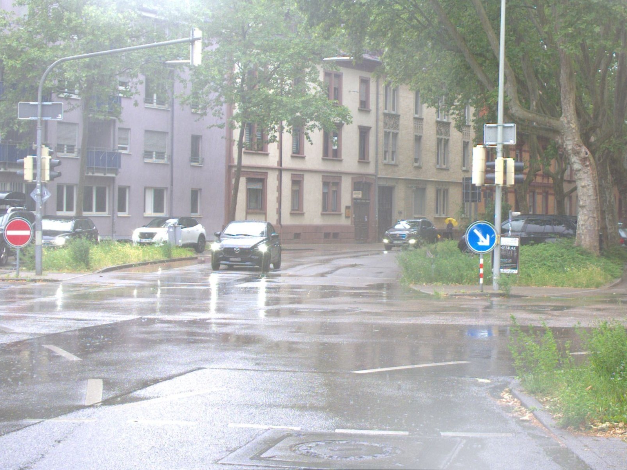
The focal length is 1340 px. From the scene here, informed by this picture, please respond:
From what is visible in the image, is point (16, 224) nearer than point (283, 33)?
Yes

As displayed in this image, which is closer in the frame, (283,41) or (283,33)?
(283,41)

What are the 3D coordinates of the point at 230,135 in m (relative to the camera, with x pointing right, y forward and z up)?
(-4.48, 72.39, 5.31)

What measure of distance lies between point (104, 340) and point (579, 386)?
2051cm

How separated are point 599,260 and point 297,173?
143ft

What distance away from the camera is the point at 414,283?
3288 cm

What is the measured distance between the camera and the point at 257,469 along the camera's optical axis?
7788 mm

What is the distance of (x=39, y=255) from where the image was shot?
115 ft

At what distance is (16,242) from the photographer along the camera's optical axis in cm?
2997

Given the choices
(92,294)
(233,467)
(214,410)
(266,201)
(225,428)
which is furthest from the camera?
(266,201)

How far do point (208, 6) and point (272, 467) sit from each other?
5901 centimetres

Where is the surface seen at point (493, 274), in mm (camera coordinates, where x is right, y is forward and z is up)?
(3654, 27305, -806)

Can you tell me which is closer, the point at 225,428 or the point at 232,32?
the point at 225,428

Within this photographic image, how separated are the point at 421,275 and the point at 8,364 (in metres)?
10.0

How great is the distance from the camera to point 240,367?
12.5m

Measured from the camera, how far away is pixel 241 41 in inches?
2627

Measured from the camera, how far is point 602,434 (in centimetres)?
920

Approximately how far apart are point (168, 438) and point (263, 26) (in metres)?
55.6

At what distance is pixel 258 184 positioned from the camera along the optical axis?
74636 mm

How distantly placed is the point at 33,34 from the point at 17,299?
2435cm

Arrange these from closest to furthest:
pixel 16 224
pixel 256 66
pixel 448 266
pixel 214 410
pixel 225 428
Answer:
pixel 225 428 → pixel 214 410 → pixel 16 224 → pixel 448 266 → pixel 256 66

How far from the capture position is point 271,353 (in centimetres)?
1406

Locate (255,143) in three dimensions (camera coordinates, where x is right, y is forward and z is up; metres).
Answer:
(-2.92, 67.34, 4.54)
